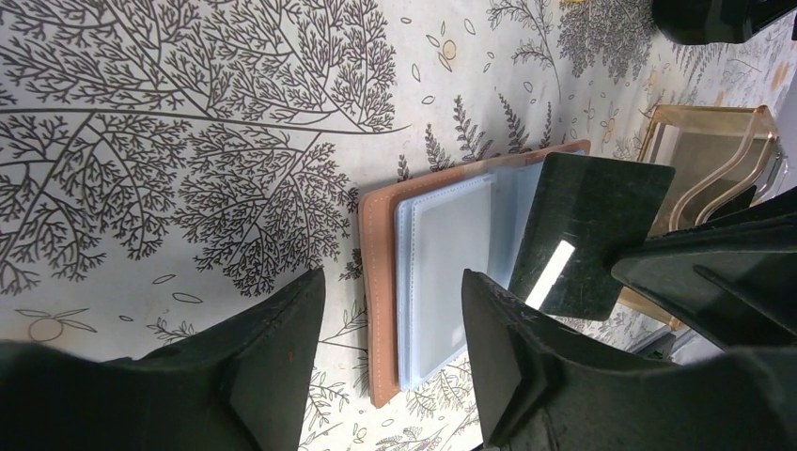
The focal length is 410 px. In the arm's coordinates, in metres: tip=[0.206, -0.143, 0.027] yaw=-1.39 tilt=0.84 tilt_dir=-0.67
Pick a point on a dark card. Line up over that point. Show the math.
Dark card: at (586, 231)
Spot straight below the gripper: (373, 268)
Offset right in the picture ≈ 0.089 m
Offset up in the picture ≈ 0.006 m
Picture right, in the arm's axes = (cos(yaw), sin(yaw)) = (cos(-1.39), sin(-1.39)) = (0.180, -0.984)
Picture up, in the arm's axes = (-sin(yaw), cos(yaw)) = (0.984, 0.180)
Move = offset right × picture right + offset up × picture up = 0.089 × (0.180, -0.984) + 0.006 × (0.984, 0.180) = (0.022, -0.086) m
Goal = tip + move = (0.206, -0.143) + (0.022, -0.086) = (0.228, -0.229) m
Length of the move = √(0.022² + (-0.086)²) = 0.089 m
Lined up before moving (within 0.02 m)? 0.089 ≥ 0.02, so no
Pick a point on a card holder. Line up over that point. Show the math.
Card holder: at (382, 281)
Spot straight below the gripper: (373, 268)
Offset right in the picture ≈ 0.004 m
Offset up in the picture ≈ -0.007 m
Picture right, in the arm's axes = (cos(yaw), sin(yaw)) = (cos(-1.39), sin(-1.39)) = (0.180, -0.984)
Picture up, in the arm's axes = (-sin(yaw), cos(yaw)) = (0.984, 0.180)
Move = offset right × picture right + offset up × picture up = 0.004 × (0.180, -0.984) + (-0.007) × (0.984, 0.180) = (-0.006, -0.005) m
Goal = tip + move = (0.206, -0.143) + (-0.006, -0.005) = (0.200, -0.148) m
Length of the move = √((-0.006)² + (-0.005)²) = 0.008 m
Lined up before moving (within 0.02 m)? 0.008 < 0.02, so yes
